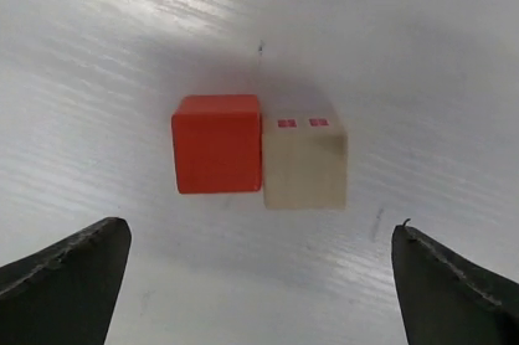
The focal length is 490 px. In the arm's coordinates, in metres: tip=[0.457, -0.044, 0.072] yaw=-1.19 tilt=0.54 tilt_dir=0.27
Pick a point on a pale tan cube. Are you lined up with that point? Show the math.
Pale tan cube: pixel (306, 145)
Going straight down, the gripper lands at: (255, 197)
Offset right in the image: about 0.018 m
Offset up in the image: about 0.020 m
Image right, in the arm's axes = (cos(yaw), sin(yaw)) = (cos(-1.19), sin(-1.19)) = (0.372, -0.928)
Image up, in the arm's axes = (-sin(yaw), cos(yaw)) = (0.928, 0.372)
Move = offset right * image right + offset up * image up = 0.018 * (0.372, -0.928) + 0.020 * (0.928, 0.372) = (0.025, -0.009) m
New position = tip + move = (0.457, -0.044) + (0.025, -0.009) = (0.482, -0.053) m
Length of the move = sqrt(0.025^2 + (-0.009)^2) = 0.027 m
Lined up (within 0.02 m)? 0.027 >= 0.02, so no
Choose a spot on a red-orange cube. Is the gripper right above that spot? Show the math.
Red-orange cube: pixel (215, 127)
Going straight down, the gripper lands at: (255, 197)
Offset right in the image: about -0.013 m
Offset up in the image: about 0.027 m
Image right, in the arm's axes = (cos(yaw), sin(yaw)) = (cos(-1.19), sin(-1.19)) = (0.372, -0.928)
Image up, in the arm's axes = (-sin(yaw), cos(yaw)) = (0.928, 0.372)
Move = offset right * image right + offset up * image up = -0.013 * (0.372, -0.928) + 0.027 * (0.928, 0.372) = (0.020, 0.022) m
New position = tip + move = (0.457, -0.044) + (0.020, 0.022) = (0.477, -0.022) m
Length of the move = sqrt(0.020^2 + 0.022^2) = 0.030 m
Lined up (within 0.02 m)? 0.030 >= 0.02, so no
